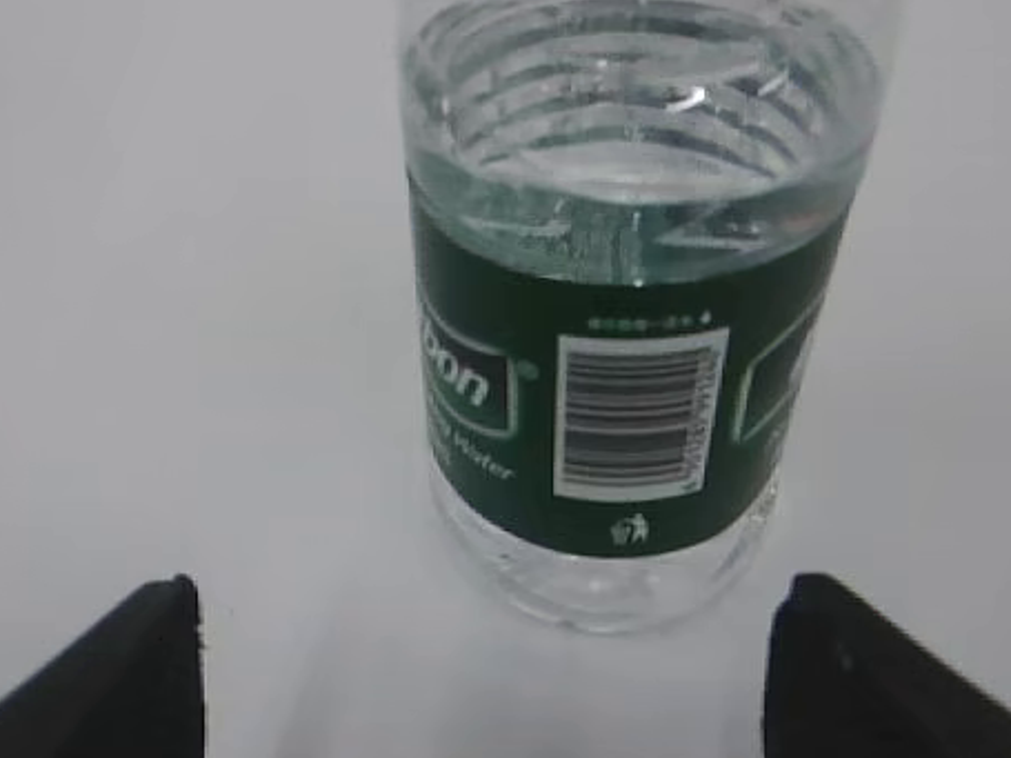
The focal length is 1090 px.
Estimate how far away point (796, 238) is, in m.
0.133
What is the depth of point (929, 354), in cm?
23.1
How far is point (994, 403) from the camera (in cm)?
22.0
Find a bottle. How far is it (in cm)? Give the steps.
Pixel: (627, 336)
Edges: (414, 262), (834, 262)
Size in pixels = 834 - 414 = 420 px
True size ≈ 5.5 cm
Depth = focal length * true size / size in pixels = 1090 * 5.5 / 420 = 14.3 cm
